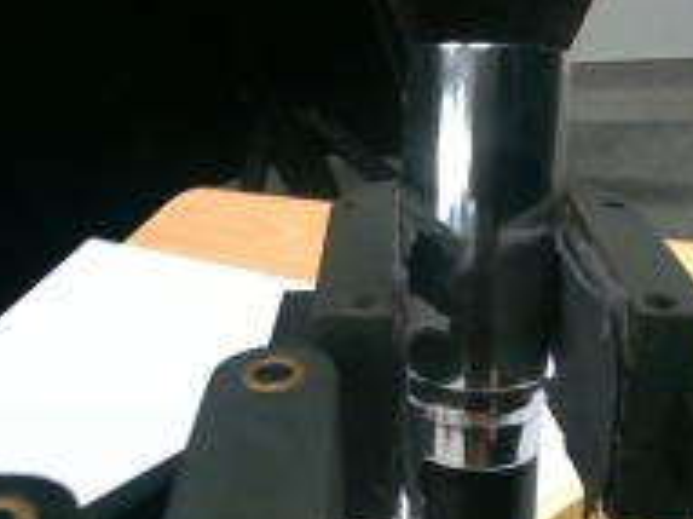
### So how much further back is the spot at pixel (x=38, y=157) than the spot at pixel (x=172, y=372), then? I need it in cm.
80 cm

### how far away is the spot at pixel (x=38, y=157) from the spot at pixel (x=219, y=437)
I need it in cm.
131 cm

### Measure the straight-line distance from the spot at pixel (x=23, y=96) to the spot at pixel (x=665, y=197). I need it in cm.
109 cm

### Could you work out the distance between the spot at pixel (x=172, y=372) and the spot at pixel (x=292, y=139)? I need it in cm.
119 cm

### Compute the depth of the spot at pixel (x=571, y=404) in camera coordinates. I need it in cm.
9 cm

### Distance of the spot at pixel (x=219, y=437) from the lens? I need it in cm.
7 cm

### Guess how far the spot at pixel (x=665, y=197) is from the lens. I need it in cm.
138 cm

